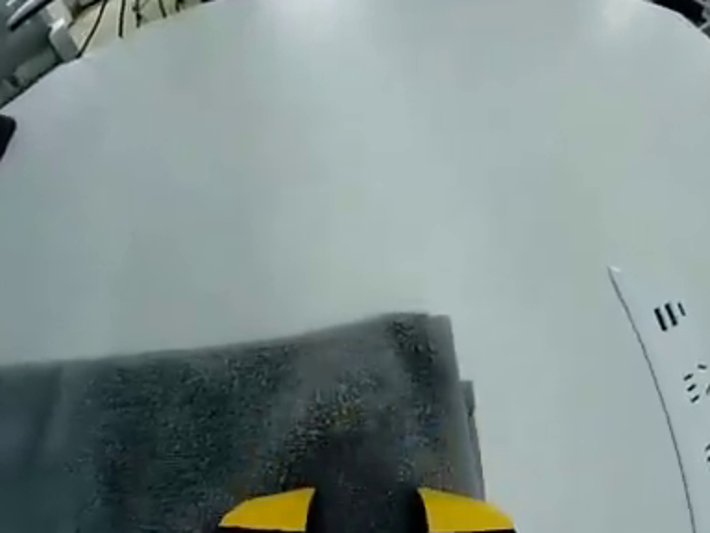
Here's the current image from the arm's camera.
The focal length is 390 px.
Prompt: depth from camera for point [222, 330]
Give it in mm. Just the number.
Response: 173

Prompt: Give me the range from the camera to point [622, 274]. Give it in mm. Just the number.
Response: 176

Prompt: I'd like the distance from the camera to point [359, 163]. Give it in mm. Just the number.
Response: 217

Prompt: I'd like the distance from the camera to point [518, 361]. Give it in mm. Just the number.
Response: 158

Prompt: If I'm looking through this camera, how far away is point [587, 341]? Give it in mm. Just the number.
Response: 160

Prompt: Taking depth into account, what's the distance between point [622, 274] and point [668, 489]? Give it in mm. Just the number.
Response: 116

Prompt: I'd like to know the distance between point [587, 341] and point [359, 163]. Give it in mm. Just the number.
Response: 152

